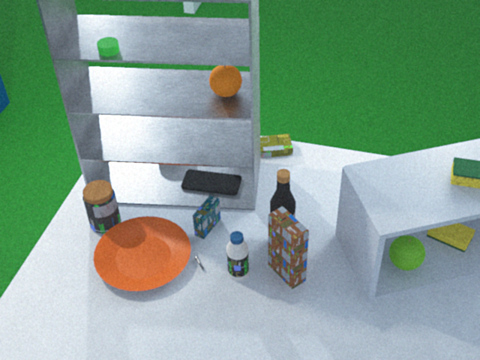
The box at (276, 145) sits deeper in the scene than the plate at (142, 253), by 0.24 m.
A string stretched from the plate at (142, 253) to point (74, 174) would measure 1.50 m.
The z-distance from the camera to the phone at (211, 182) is 1.75 m.
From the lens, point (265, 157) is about 1.83 m away.
